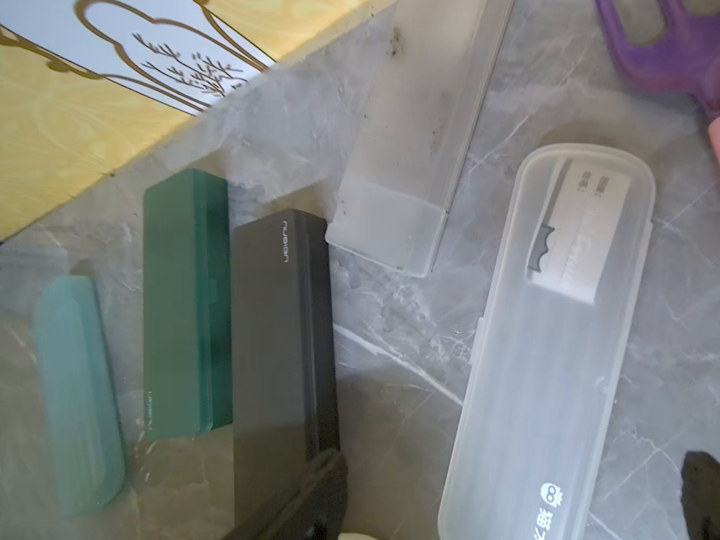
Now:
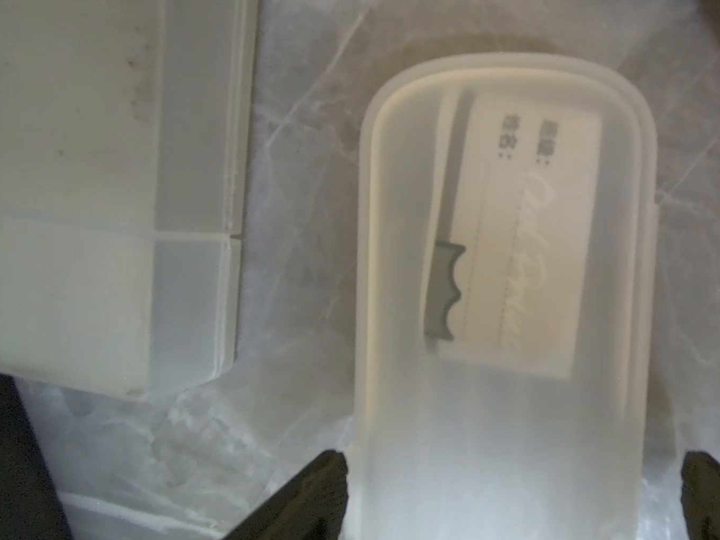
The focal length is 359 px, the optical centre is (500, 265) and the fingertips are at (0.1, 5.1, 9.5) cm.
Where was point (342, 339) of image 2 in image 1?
[484, 271]
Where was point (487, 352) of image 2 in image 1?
[555, 280]
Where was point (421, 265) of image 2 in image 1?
[532, 235]
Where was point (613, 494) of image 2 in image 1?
[604, 365]
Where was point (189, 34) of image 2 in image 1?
[454, 121]
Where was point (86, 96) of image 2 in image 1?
[413, 143]
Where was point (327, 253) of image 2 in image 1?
[486, 227]
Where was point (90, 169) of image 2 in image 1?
[407, 172]
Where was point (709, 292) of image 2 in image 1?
[683, 279]
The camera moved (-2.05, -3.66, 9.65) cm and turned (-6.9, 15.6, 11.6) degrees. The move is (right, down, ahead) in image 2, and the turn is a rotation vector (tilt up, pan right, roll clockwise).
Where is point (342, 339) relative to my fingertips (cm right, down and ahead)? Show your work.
Match in image 1: (484, 271)
Lens distortion: small
With the camera's turn undone = (484, 271) rotated by (6.9, -15.6, -11.6) degrees = (380, 240)
Shift in y = 240 − 339 = -99 px
Pixels from centre = 240 − 265 = -25 px
Depth = (focal length × move down − pixels from centre × move ahead) / shift = (359 × (-3.66) − (-25) × 9.65) / (-99) = (-1313.94 − (-241.25)) / (-99) = -1072.69 / (-99) = 10.8 cm
Right of the camera = (x − centre x) × depth / focal length = (342 − 500) × 10.8 / 359 = -4.8 cm
Down from the camera = (y − centre y) × depth / focal length = (339 − 265) × 10.8 / 359 = 2.2 cm
Offset = (right, down, depth) − fingertips = (-4.8, 2.2, 10.8) − (0.1, 5.1, 9.5) = (-4.9, -2.9, 1.3) cm
Would closing now pinch that exact spot? no
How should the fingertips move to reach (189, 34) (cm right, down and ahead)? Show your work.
Match in image 1: (454, 121)
Lens distortion: small
With the camera's turn undone = (454, 121) rotated by (6.9, -15.6, -11.6) degrees = (304, 77)
Shift in x = 304 − 189 = 115 px
Pixels from centre = 304 − 500 = -196 px
Depth = (focal length × move right − pixels from centre × move ahead) / shift = (359 × (-2.05) − (-196) × 9.65) / 115 = (-735.95 − (-1891.4)) / 115 = 1155.45 / 115 = 10.0 cm
Right of the camera ≈ -8.7 cm
Down from the camera ≈ -6.0 cm
Offset = (right, down, depth) − fingertips = (-8.7, -6.0, 10.0) − (0.1, 5.1, 9.5) = (-8.8, -11.1, 0.5) cm
Would closing now pinch that exact spot? no
